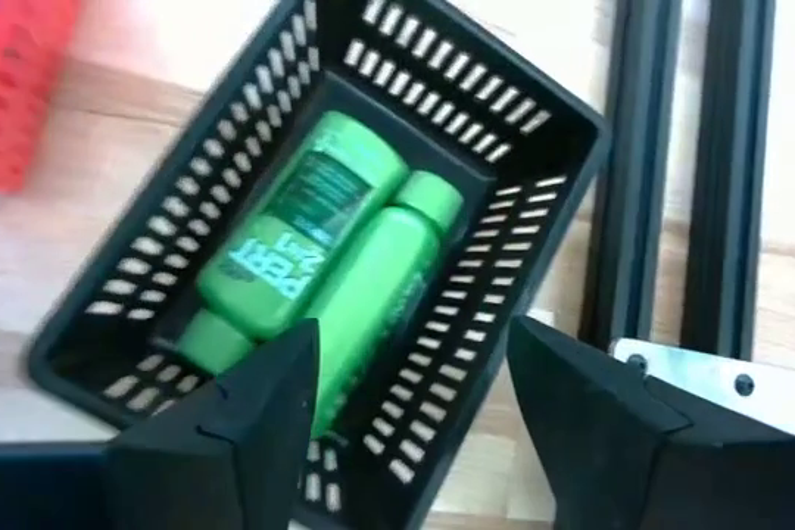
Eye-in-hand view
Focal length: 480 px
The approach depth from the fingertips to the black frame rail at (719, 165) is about 124 mm.
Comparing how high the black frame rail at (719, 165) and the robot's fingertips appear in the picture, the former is higher.
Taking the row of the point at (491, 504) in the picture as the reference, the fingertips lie above it.
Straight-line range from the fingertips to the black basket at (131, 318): 95 mm.
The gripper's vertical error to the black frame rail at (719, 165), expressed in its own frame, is 21 mm up.
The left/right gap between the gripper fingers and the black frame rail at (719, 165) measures 145 mm to the right.
